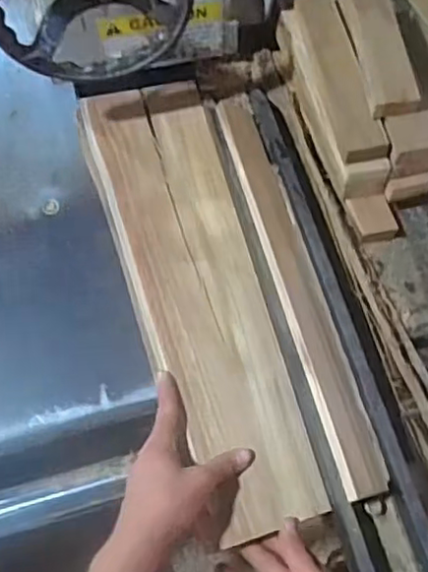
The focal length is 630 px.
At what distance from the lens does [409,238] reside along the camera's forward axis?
28.65 inches

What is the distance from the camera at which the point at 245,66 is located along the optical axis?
2.615 ft

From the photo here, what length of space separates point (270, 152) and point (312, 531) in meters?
0.419

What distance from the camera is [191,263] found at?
687mm

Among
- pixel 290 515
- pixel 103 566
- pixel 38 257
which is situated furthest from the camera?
pixel 38 257

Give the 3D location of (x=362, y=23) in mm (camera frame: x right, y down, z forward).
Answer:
(166, -294, 688)

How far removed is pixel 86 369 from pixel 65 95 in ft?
1.180

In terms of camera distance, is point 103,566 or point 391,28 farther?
point 391,28

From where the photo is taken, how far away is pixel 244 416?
0.624 meters

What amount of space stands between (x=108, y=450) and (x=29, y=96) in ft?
1.473

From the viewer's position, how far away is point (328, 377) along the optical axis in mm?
606

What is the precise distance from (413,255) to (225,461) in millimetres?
323

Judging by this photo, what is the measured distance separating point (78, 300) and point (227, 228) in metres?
0.179

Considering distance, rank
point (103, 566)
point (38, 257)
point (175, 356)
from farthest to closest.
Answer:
point (38, 257)
point (175, 356)
point (103, 566)

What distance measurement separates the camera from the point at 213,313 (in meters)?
0.667

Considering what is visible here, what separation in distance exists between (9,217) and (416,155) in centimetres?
45.8

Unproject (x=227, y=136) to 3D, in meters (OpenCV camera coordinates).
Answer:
(0.016, -0.168, 0.707)

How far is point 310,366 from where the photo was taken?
23.82 inches

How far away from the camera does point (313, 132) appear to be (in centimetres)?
74.2

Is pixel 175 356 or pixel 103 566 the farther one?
pixel 175 356

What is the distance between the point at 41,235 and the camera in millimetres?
726

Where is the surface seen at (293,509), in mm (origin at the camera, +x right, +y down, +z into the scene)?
(74, 206, 587)

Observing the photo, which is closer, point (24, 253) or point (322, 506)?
point (322, 506)
